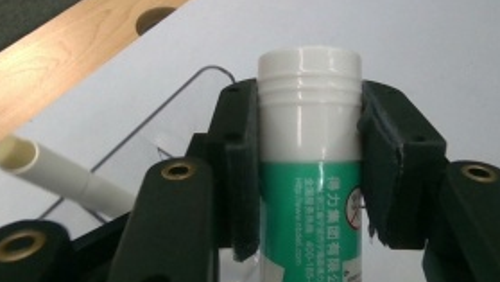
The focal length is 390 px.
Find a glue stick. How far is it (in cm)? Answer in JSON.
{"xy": [309, 76], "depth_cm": 9.6}
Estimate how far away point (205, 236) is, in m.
0.062
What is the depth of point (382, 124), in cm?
8.8
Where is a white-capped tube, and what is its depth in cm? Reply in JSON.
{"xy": [20, 157], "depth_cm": 12.3}
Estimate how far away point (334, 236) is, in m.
0.092
